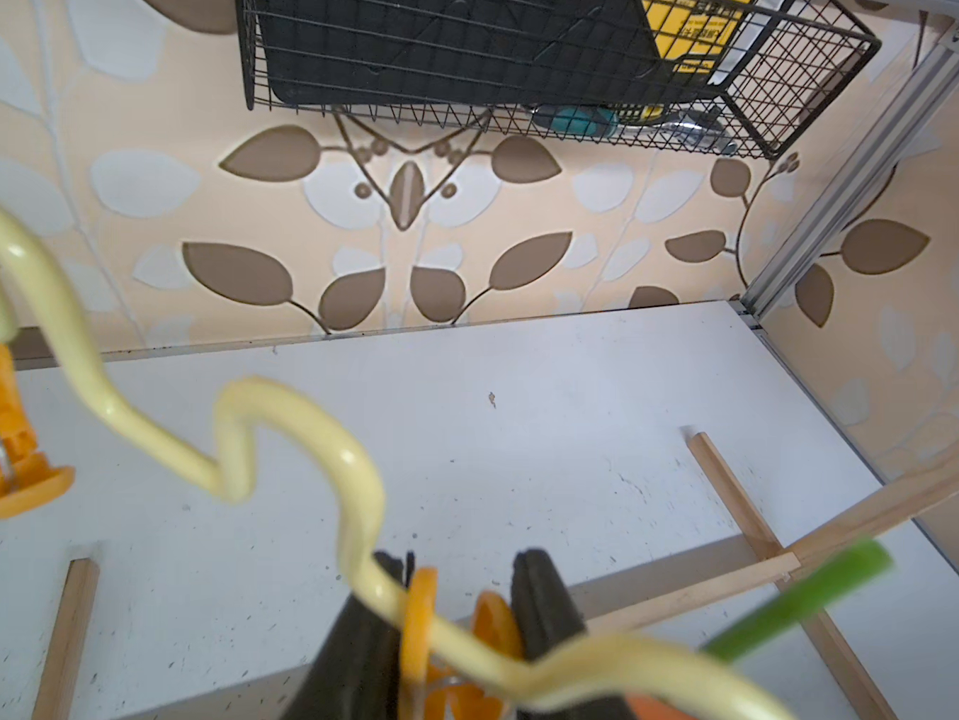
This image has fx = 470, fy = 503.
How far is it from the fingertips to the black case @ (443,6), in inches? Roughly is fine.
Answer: roughly 8 inches
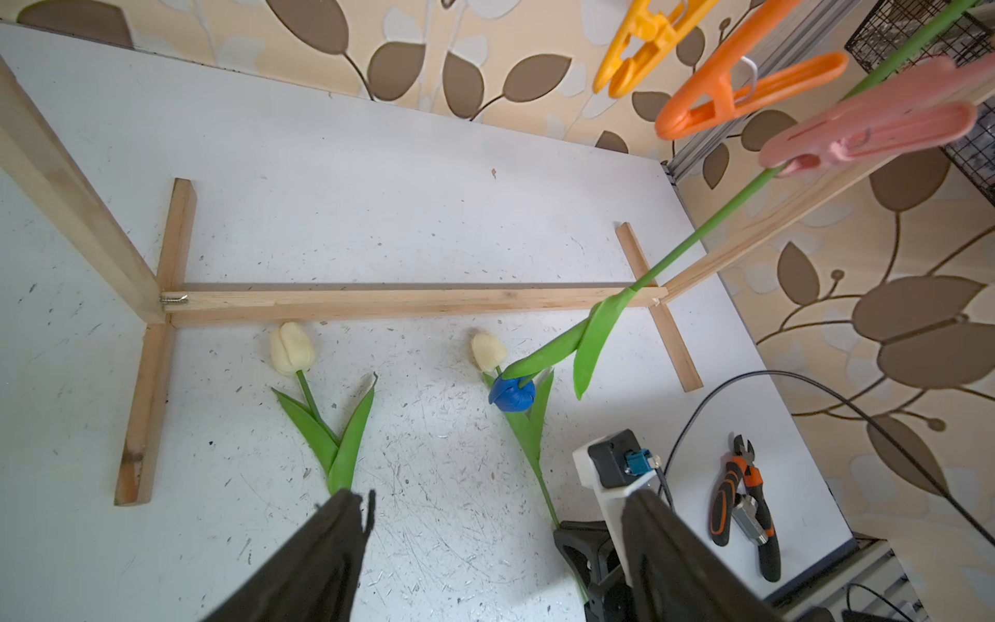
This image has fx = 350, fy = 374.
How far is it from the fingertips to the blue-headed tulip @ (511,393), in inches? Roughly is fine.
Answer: roughly 8 inches
